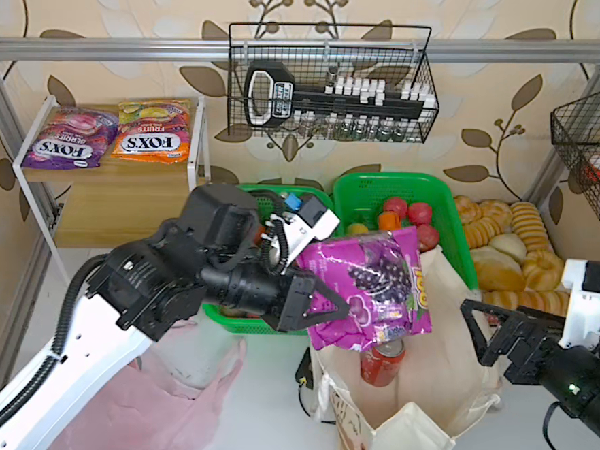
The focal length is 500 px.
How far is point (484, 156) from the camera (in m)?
1.132
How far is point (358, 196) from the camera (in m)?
1.154
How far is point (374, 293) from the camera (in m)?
0.567
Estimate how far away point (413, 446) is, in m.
0.641
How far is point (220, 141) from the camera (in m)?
1.105
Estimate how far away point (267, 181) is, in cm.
118.4
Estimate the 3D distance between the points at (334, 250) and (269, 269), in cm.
8.4
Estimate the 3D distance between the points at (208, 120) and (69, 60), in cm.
32.6
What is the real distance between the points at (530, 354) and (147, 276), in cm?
38.1
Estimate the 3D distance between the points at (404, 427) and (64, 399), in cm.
43.7
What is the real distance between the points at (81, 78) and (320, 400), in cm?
77.1
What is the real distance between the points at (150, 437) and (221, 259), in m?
0.484
